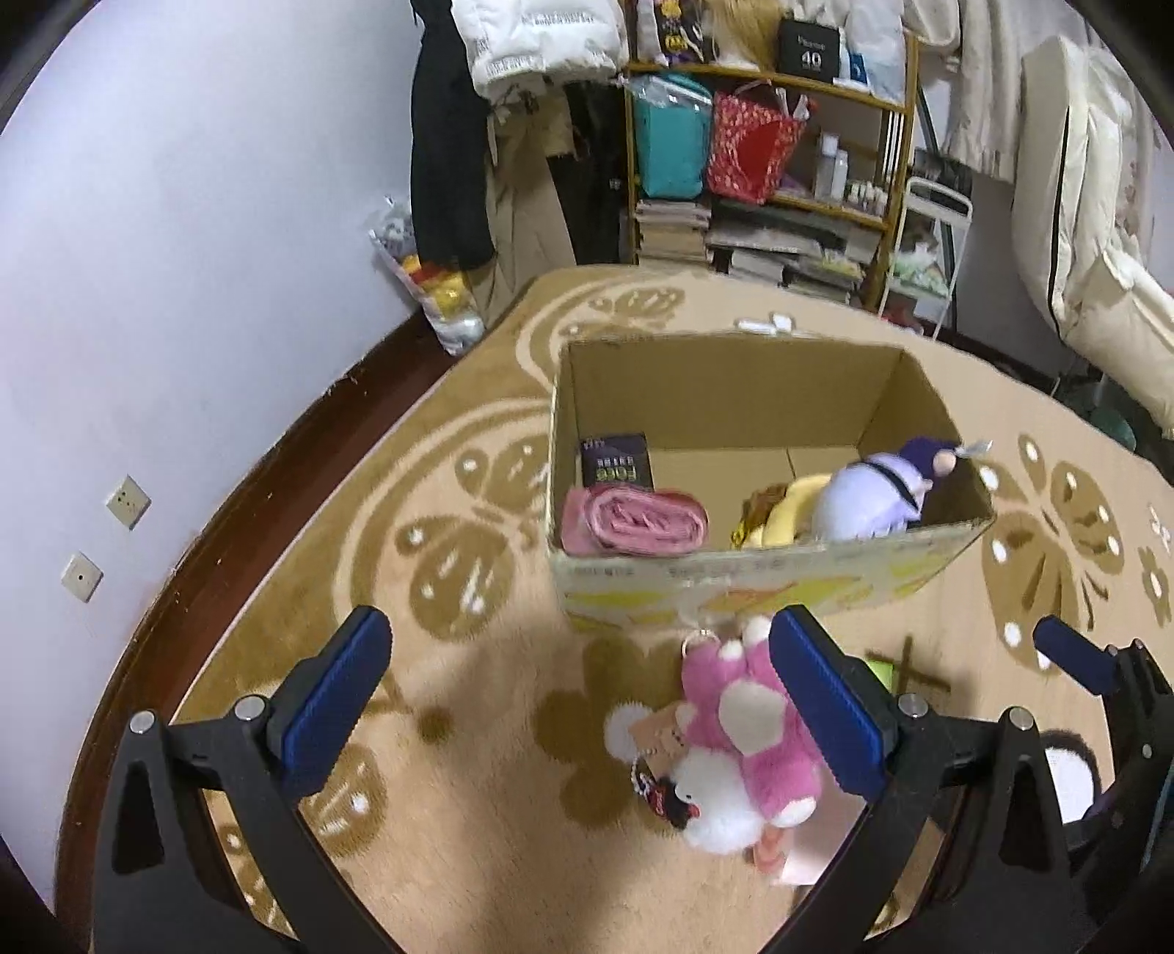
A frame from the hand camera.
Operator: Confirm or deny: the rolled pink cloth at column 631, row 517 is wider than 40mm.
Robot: No.
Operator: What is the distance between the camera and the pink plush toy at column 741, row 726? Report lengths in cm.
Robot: The depth is 17.6cm.
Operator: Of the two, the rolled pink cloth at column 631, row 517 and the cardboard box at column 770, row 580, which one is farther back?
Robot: That would be the cardboard box.
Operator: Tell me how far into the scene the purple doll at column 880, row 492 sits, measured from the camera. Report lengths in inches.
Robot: Close to 7.4in.
